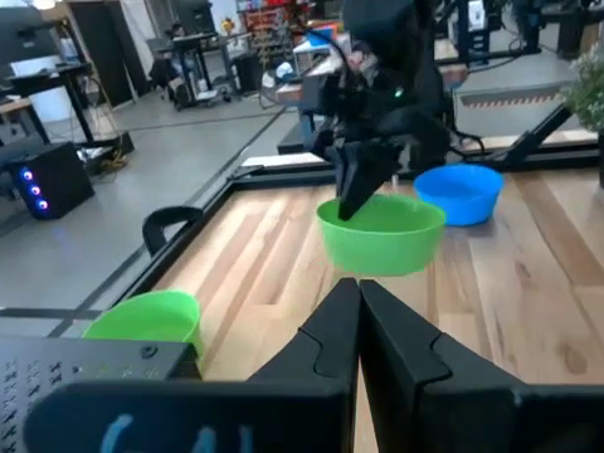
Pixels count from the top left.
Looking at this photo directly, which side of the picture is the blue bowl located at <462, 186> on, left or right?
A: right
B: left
A
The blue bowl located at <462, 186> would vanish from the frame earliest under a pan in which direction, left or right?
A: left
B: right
A
